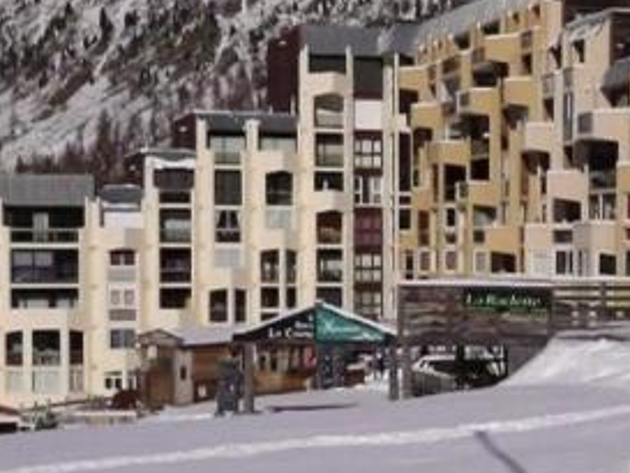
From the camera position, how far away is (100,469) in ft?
48.3

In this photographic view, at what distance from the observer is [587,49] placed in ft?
188

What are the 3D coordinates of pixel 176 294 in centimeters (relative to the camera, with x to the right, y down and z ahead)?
(-632, 264, 6587)

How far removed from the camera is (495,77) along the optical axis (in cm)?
6459

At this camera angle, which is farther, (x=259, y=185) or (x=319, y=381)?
(x=259, y=185)

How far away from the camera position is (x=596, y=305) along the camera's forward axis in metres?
33.5

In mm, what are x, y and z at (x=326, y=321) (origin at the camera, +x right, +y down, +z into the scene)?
(229, 1662, 27893)

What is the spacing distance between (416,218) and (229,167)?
9.38m

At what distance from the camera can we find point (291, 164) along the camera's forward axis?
68.5 metres

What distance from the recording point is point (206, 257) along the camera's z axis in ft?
217

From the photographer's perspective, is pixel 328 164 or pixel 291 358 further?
pixel 328 164

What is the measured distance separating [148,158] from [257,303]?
9.07 metres

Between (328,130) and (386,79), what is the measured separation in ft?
14.4

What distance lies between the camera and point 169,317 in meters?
65.2

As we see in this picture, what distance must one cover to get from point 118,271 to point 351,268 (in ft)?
37.4

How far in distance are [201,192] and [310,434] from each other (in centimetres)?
4953

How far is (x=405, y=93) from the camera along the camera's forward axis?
233 ft

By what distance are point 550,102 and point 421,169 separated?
10.9 meters

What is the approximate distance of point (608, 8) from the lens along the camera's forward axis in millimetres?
61355

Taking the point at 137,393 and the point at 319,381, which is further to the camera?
the point at 137,393

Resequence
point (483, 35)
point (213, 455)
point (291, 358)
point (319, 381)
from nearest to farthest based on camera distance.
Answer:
point (213, 455) → point (319, 381) → point (291, 358) → point (483, 35)

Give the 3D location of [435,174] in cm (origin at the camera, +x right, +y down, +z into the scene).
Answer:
(566, -293, 6735)

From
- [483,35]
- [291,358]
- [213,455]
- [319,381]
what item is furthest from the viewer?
[483,35]
